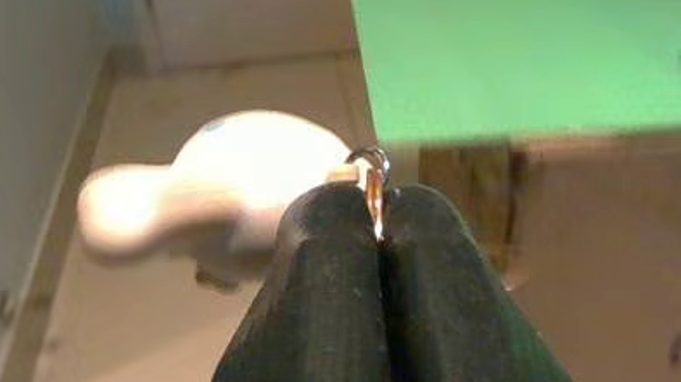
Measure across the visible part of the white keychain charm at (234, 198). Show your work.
True size ≈ 4.3 cm
Endpoints: (98, 257), (348, 150)
Apparent size = √((348 − 98)² + (257 − 150)²) = 272 px
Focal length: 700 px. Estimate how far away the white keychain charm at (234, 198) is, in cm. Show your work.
Depth = focal length × true size ÷ apparent size = 700 × 4.3 ÷ 272 = 11.1 cm
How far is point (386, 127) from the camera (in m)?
0.563
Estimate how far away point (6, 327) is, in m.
0.923
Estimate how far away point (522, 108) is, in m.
0.576
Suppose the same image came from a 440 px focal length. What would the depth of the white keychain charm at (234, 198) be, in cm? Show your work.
Depth = focal length × true size ÷ apparent size = 440 × 4.3 ÷ 272 = 7.0 cm
